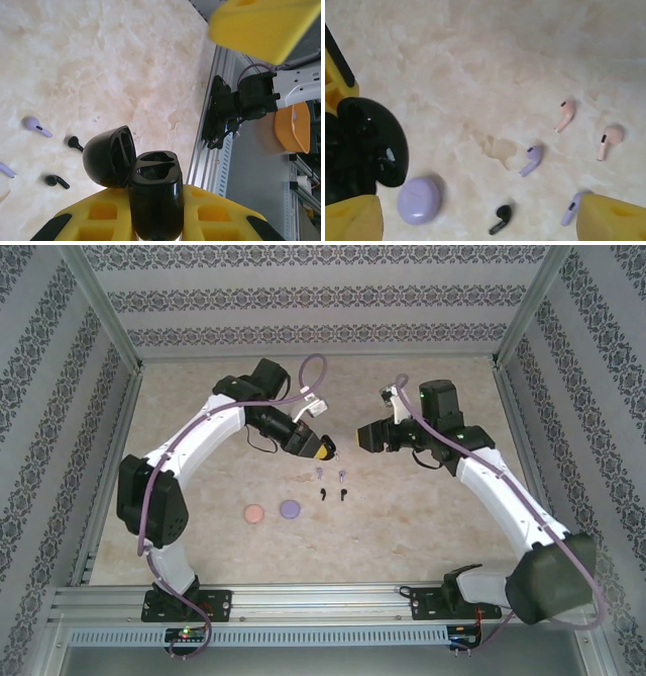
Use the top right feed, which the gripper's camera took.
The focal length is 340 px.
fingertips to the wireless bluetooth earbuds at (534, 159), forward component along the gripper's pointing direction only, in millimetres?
192 mm forward.
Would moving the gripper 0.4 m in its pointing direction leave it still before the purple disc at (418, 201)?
Nope.
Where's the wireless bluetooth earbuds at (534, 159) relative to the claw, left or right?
Should be right.
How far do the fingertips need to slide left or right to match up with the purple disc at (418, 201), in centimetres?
Estimate: 6.2 cm to the left.
